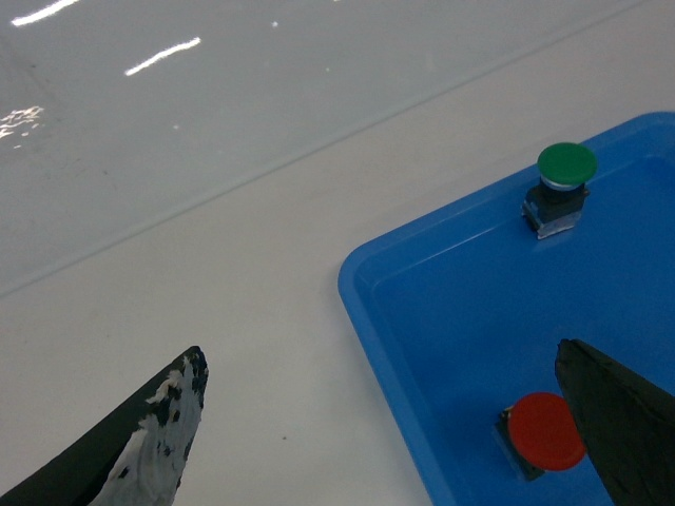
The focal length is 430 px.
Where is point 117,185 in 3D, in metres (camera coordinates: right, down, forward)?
(-0.249, -0.085, 0.456)

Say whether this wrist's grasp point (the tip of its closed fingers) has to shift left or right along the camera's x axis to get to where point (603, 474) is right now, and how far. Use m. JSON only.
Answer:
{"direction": "right", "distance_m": 0.043}

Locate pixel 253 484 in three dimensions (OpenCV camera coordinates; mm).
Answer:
(-70, 164, 312)

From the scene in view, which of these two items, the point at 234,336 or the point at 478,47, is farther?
the point at 478,47

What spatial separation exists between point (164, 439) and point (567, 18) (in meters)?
0.591

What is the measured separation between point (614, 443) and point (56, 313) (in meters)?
0.510

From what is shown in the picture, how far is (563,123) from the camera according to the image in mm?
419

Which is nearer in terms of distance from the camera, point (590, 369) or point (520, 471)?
point (590, 369)

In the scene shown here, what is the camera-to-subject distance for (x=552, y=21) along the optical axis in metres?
0.485

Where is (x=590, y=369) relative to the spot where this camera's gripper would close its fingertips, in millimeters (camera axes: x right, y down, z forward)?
(43, 0, -10)

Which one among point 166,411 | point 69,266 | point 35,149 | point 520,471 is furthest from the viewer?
point 69,266

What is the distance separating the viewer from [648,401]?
76mm

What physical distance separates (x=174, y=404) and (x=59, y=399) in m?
0.398

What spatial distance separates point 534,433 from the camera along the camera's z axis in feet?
0.710

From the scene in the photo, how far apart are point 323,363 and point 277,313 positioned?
0.216 feet

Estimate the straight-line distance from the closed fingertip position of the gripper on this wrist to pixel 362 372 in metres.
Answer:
0.244

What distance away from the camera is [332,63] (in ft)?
1.469

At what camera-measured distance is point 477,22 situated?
0.465 m

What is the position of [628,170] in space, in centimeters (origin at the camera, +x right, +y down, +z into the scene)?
(24.6, -8.2, 37.1)

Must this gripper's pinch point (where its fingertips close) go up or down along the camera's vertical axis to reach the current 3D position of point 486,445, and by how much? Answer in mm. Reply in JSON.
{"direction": "down", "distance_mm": 101}

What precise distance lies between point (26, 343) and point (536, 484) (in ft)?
1.580

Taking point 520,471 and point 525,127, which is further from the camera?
point 525,127

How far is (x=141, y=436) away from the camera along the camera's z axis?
0.073m

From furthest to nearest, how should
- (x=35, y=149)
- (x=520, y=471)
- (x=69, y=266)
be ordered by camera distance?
(x=69, y=266) → (x=35, y=149) → (x=520, y=471)

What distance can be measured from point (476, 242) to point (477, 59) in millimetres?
250

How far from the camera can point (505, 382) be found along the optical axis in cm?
30.6

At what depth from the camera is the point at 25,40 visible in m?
0.371
